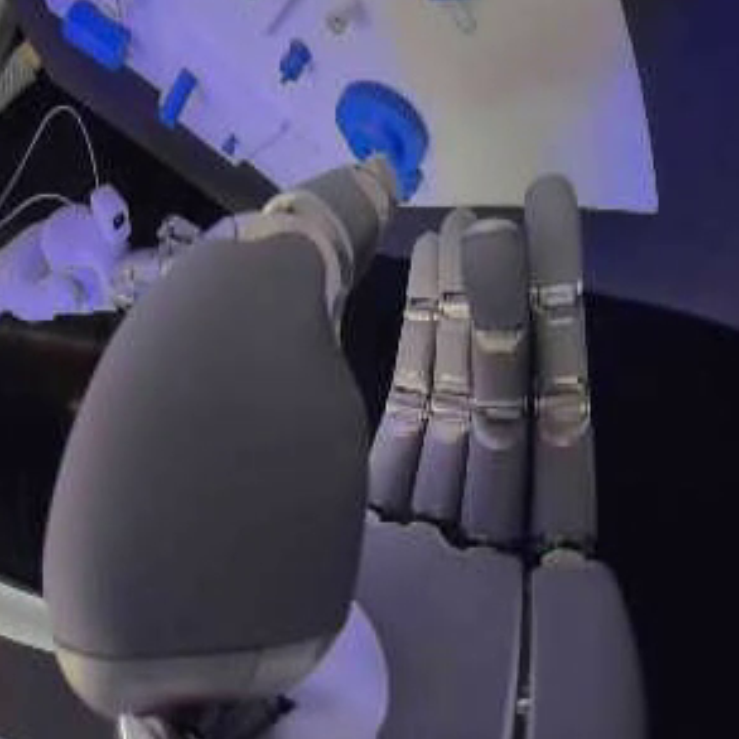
(1) What distance is the spot at pixel (331, 160) from the camera at?
A. 459 mm B. 271 mm C. 160 mm D. 778 mm
Solution: B. 271 mm
(2) Based on this photo, what's the distance between the spot at pixel (525, 127) and the spot at pixel (435, 44)?
A. 123 mm B. 57 mm C. 12 mm D. 26 mm
Solution: B. 57 mm
(3) quick check: the spot at pixel (435, 44) or the spot at pixel (493, 1) closer to cam?
A. the spot at pixel (435, 44) B. the spot at pixel (493, 1)
Solution: B. the spot at pixel (493, 1)
(4) what is distance of the spot at pixel (525, 127) to the camera
A. 144 mm B. 235 mm
Solution: A. 144 mm
(5) I'd like the distance from the camera to the spot at pixel (218, 142).
A. 687 mm B. 313 mm C. 1508 mm
Solution: B. 313 mm
(6) The spot at pixel (266, 84) is how far from the camera?
A. 95 mm B. 203 mm
Solution: B. 203 mm
